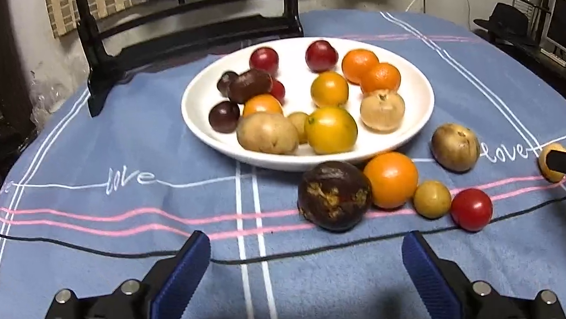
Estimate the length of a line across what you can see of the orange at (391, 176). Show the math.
Physical span: about 3.8 cm
Opposite edges: (384, 153), (401, 206)
Span in pixels = sqrt((401 - 384)^2 + (206 - 153)^2) = 56 px
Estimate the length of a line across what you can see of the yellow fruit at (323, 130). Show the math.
Physical span: about 4.0 cm
Opposite edges: (304, 130), (357, 130)
Span in pixels = 357 - 304 = 53 px
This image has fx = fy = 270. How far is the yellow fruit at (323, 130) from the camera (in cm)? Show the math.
Distance from the camera = focal length * physical span / span in pixels = 270 * 4.0 / 53 = 20.4 cm
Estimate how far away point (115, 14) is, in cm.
76.7
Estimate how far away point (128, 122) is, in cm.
27.6
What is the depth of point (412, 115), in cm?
23.5
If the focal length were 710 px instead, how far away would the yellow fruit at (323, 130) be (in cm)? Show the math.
Distance from the camera = focal length * physical span / span in pixels = 710 * 4.0 / 53 = 53.6 cm
